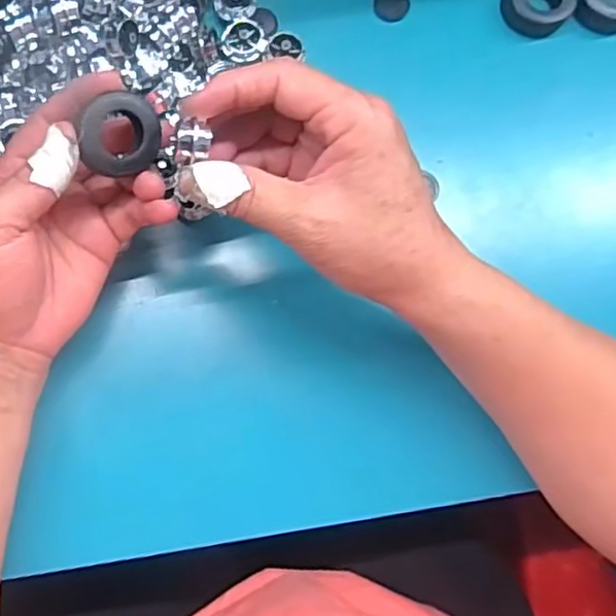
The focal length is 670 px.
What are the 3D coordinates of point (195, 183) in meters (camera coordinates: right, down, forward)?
(-0.048, -0.053, 0.277)

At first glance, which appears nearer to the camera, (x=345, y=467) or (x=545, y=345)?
(x=545, y=345)

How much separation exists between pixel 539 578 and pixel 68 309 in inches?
21.56

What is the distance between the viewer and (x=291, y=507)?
1.284ft

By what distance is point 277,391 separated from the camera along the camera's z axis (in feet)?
1.29

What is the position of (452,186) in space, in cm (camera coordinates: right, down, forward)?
(7.8, -7.1, 40.8)

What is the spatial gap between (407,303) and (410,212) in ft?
0.13

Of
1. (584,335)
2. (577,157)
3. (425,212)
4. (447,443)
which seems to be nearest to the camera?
(425,212)

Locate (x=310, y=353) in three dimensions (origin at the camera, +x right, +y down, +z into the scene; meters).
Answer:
(-0.002, 0.024, 0.391)

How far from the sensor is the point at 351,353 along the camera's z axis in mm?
388

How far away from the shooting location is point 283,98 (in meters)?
0.27

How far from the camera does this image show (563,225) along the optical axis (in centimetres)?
41.8

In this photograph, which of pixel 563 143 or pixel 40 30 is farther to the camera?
pixel 563 143

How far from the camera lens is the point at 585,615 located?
68.3 cm

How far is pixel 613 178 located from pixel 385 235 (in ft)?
0.68

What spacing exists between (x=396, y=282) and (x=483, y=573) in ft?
0.96

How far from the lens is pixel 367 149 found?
0.27 metres

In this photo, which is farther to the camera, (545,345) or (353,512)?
(353,512)

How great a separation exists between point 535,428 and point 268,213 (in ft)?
0.50

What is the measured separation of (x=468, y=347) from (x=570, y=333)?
0.140 ft

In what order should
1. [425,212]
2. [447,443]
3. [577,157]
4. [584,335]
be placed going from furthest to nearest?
1. [577,157]
2. [447,443]
3. [584,335]
4. [425,212]

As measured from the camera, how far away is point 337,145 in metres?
0.28

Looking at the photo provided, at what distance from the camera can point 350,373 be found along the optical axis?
389 millimetres
